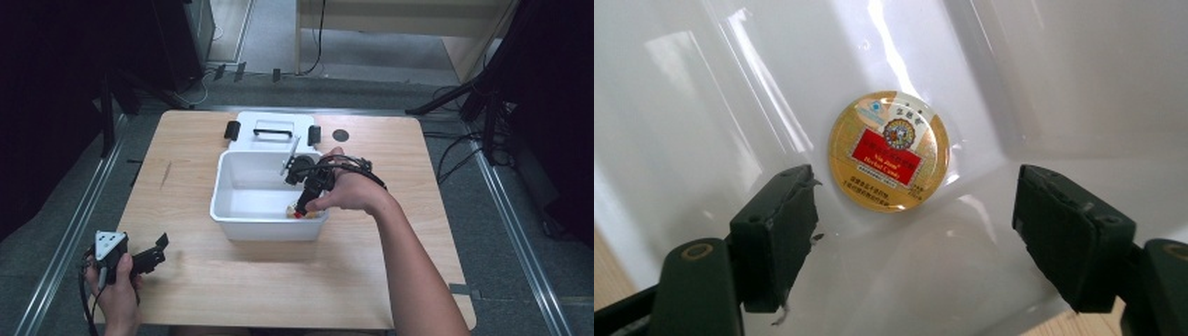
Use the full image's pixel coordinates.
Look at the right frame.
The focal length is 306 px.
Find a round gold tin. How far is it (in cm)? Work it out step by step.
Pixel: (888, 150)
Edge pixels: (888, 91), (888, 211)
Apparent span = 211 - 91 = 120 px
True span ≈ 6.9 cm
Distance from the camera = focal length · true span / apparent span = 306 · 6.9 / 120 = 17.6 cm
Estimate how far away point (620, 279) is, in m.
0.19
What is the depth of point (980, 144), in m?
0.20
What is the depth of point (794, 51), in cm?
18.7
